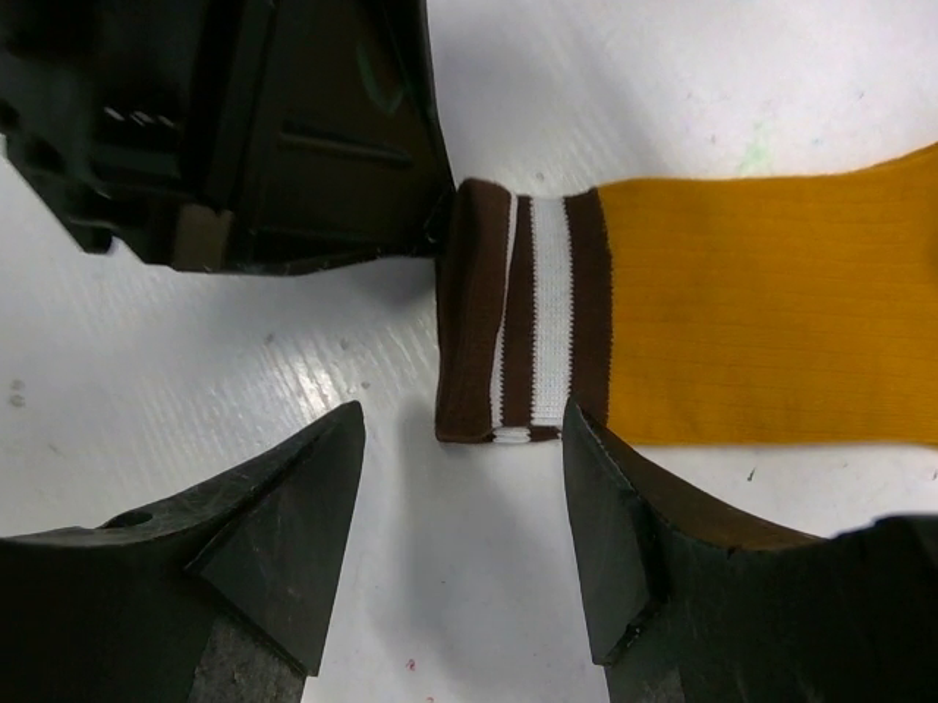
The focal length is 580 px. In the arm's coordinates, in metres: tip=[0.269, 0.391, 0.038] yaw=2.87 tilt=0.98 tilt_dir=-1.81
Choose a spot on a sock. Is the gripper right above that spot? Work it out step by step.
Sock: pixel (751, 311)
Where the gripper would land: (466, 418)
Offset right in the image ~ 0.086 m
Offset up in the image ~ 0.033 m
Image right, in the arm's axes = (cos(yaw), sin(yaw)) = (cos(2.87), sin(2.87)) = (-0.963, 0.268)
Image up, in the arm's axes = (-sin(yaw), cos(yaw)) = (-0.268, -0.963)
Move = offset right * image right + offset up * image up = 0.086 * (-0.963, 0.268) + 0.033 * (-0.268, -0.963) = (-0.092, -0.009) m
Target = tip + move = (0.269, 0.391) + (-0.092, -0.009) = (0.177, 0.382) m
Length of the move = sqrt((-0.092)**2 + (-0.009)**2) = 0.092 m
Lined up (within 0.02 m)? 0.092 >= 0.02, so no
